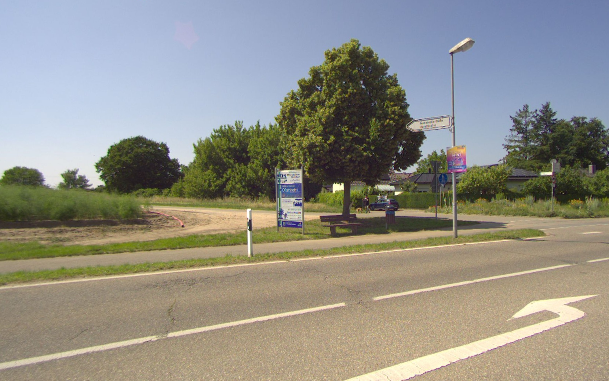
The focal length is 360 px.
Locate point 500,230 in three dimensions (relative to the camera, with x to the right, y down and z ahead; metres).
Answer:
(7.27, 1.43, 13.59)

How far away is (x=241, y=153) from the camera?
56.8 meters

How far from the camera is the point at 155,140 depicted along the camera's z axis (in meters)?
79.1

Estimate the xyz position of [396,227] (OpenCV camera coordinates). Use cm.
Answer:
(426, 167, 1696)

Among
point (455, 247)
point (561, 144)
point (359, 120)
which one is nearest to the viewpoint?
point (455, 247)

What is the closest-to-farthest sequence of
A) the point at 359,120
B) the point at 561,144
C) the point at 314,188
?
the point at 359,120 < the point at 314,188 < the point at 561,144

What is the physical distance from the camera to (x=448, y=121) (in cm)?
1241

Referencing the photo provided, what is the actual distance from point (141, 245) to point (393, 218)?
14162 mm

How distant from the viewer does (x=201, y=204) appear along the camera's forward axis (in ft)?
104

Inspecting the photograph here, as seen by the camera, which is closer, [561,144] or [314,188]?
[314,188]

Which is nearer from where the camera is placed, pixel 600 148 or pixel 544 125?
pixel 544 125

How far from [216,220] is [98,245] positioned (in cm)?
895

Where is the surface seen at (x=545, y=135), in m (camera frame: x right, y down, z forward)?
(47.23, -10.45, 72.04)

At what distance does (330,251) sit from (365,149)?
10.4m

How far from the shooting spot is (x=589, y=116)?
3078 inches

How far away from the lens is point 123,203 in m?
18.1

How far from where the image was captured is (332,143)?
17567 millimetres

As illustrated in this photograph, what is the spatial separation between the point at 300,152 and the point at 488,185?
3197 cm

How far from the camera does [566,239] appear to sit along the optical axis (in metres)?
11.4

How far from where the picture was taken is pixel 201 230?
15244 millimetres

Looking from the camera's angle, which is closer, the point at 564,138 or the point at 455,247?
the point at 455,247

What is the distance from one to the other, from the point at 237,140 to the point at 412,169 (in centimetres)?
3549

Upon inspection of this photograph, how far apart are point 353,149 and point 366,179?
220 cm
